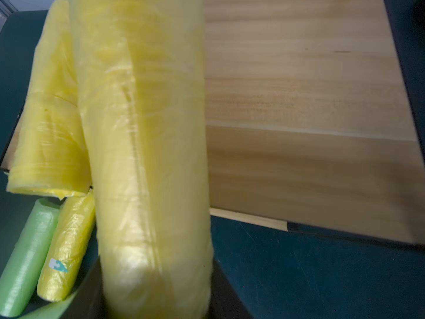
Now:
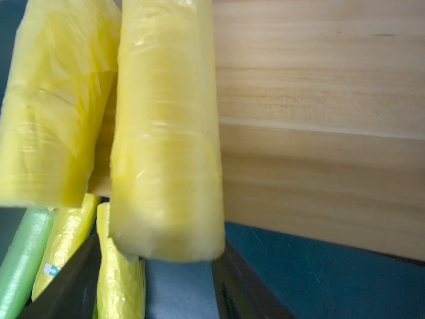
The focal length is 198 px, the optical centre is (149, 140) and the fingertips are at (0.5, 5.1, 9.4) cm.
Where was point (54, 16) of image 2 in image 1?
[67, 36]
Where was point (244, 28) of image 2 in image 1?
[227, 44]
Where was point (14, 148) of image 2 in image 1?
[34, 142]
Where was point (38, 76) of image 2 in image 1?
[53, 85]
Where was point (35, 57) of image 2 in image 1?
[51, 69]
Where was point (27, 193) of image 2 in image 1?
[44, 177]
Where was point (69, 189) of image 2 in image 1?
[77, 176]
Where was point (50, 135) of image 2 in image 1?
[63, 132]
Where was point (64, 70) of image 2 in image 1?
[74, 80]
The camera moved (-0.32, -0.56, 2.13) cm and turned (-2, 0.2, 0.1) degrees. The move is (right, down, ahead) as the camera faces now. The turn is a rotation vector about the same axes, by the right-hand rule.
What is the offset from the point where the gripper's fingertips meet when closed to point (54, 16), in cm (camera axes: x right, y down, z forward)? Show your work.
Match in image 1: (67, 36)
Lens distortion: small
With the camera's turn undone = (67, 36) rotated by (2, -0.2, -0.1) degrees = (64, 27)
Disparity in y = 27 − 16 = 11 px
Pixels from centre = 27 − 140 = -113 px
Depth = (focal length × move down − pixels from centre × move ahead) / disparity = (198 × (-0.56) − (-113) × 2.13) / 11 = (-110.88 − (-240.69)) / 11 = 129.81 / 11 = 11.8 cm
Right of the camera ≈ -5.7 cm
Down from the camera ≈ -6.9 cm
From the fingertips = (right, down, depth) − fingertips = (-5.7, -6.9, 11.8) − (0.5, 5.1, 9.4) = (-6.2, -12.0, 2.4) cm
Would closing now pinch that exact spot? no
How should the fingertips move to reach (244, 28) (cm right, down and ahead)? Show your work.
Match in image 1: (227, 44)
Lens distortion: small
With the camera's turn undone = (227, 44) rotated by (2, -0.2, -0.1) degrees = (227, 35)
Disparity in x = 227 − 244 = -17 px
Pixels from centre = 227 − 149 = 78 px
Depth = (focal length × move right − pixels from centre × move ahead) / disparity = (198 × (-0.32) − 78 × 2.13) / (-17) = (-63.36 − 166.14) / (-17) = -229.5 / (-17) = 13.5 cm
Right of the camera ≈ 6.5 cm
Down from the camera ≈ -7.1 cm
From the fingertips = (right, down, depth) − fingertips = (6.5, -7.1, 13.5) − (0.5, 5.1, 9.4) = (6.0, -12.2, 4.1) cm
Would closing now pinch that exact spot? no
